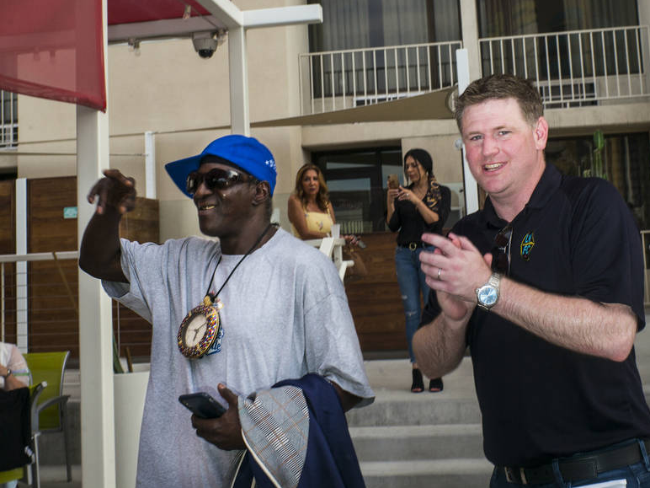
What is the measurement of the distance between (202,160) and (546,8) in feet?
36.0

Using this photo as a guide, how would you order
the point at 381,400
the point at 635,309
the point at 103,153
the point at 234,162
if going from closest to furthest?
the point at 635,309, the point at 234,162, the point at 103,153, the point at 381,400

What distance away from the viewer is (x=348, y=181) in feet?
37.7

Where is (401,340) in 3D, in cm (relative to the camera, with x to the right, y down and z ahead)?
(82, 103, 790)

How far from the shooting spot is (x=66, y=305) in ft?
27.6

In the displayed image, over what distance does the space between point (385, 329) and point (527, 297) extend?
6420 mm

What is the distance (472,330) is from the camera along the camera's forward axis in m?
1.84

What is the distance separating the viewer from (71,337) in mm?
8458

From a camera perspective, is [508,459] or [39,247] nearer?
[508,459]

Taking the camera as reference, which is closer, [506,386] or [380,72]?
[506,386]

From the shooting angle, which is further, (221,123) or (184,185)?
(221,123)

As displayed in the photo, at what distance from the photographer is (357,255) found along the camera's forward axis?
5654mm

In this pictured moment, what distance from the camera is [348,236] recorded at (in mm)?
5721

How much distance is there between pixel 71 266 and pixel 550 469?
7739 mm

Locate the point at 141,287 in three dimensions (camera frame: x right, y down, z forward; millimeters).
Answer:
(-524, 125, 2054)

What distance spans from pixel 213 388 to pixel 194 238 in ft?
1.60

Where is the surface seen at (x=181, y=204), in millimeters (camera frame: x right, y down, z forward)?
(-2017, -556, 10076)

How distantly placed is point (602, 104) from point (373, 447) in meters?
8.38

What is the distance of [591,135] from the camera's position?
36.6 feet

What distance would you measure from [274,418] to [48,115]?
995 centimetres

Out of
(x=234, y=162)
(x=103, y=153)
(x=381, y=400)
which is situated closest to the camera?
(x=234, y=162)

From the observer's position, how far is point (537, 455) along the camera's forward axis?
169 cm

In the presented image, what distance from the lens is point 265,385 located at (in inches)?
73.3
